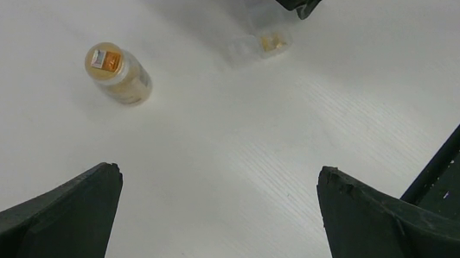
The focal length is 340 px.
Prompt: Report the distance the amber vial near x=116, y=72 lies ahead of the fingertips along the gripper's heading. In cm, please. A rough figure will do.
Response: About 17cm.

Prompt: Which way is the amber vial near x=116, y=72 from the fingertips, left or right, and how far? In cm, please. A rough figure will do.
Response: 10cm to the left.

